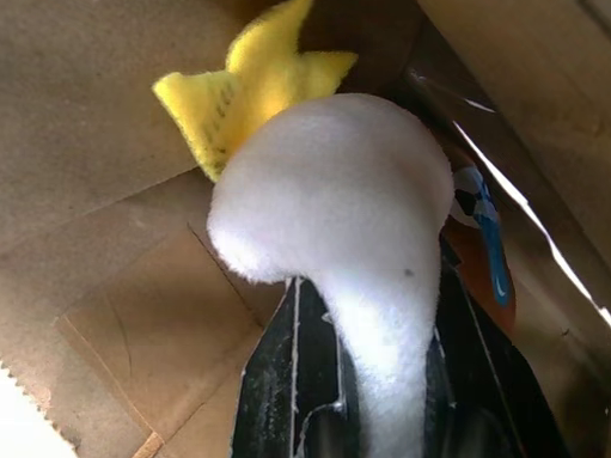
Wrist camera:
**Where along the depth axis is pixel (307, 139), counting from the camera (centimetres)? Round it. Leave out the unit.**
7

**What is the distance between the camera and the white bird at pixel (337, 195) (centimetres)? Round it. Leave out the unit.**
6

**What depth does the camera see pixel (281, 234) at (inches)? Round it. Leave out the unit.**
3

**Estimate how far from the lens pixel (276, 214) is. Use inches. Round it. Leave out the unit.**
3

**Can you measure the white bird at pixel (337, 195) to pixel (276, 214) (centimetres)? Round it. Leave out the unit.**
1

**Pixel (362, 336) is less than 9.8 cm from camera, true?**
Yes.

